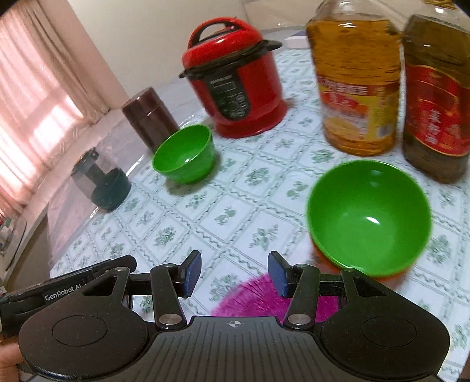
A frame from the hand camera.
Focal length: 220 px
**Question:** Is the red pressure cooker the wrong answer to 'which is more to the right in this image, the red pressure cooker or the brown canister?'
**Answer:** No

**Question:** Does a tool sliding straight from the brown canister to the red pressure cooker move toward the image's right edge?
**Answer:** Yes

